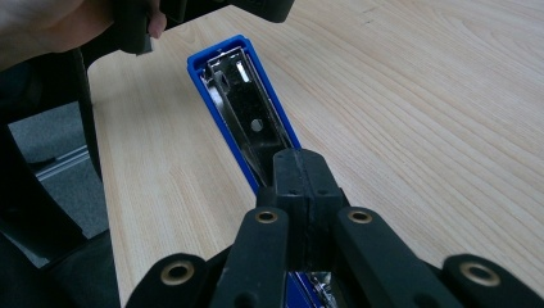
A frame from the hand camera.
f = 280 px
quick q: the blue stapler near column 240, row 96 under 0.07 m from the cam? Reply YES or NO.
NO
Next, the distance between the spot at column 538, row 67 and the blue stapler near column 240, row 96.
About 0.253 m apart.
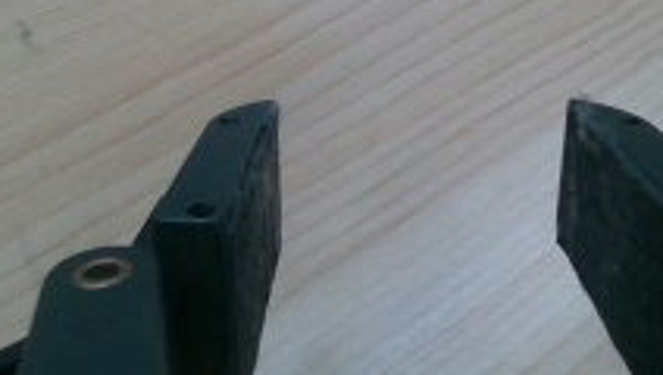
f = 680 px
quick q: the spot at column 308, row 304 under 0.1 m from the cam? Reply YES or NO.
NO
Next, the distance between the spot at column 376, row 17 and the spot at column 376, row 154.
About 0.049 m apart.
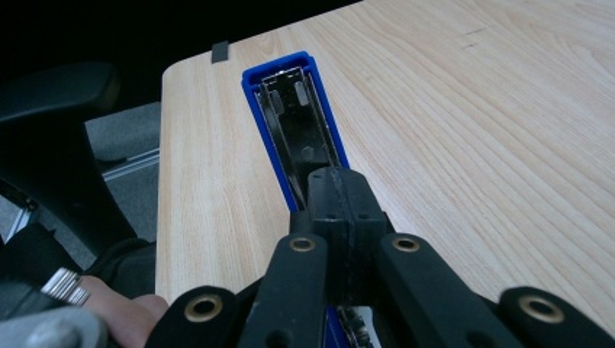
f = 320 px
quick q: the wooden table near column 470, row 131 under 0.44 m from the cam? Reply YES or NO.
YES
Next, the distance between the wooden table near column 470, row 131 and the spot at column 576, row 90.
About 0.086 m apart.
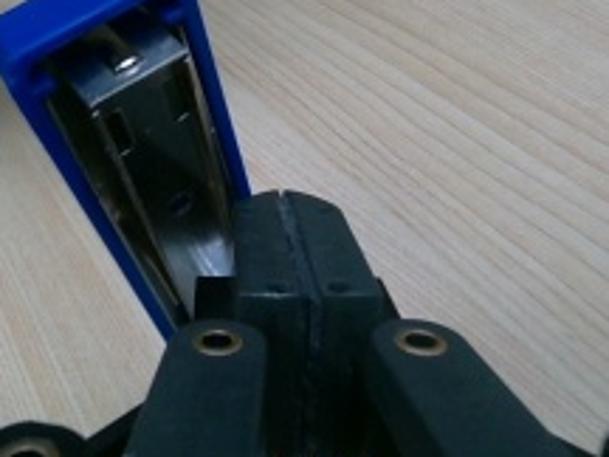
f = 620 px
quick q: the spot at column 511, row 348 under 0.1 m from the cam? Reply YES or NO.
NO
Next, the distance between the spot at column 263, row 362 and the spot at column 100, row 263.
About 0.162 m apart.
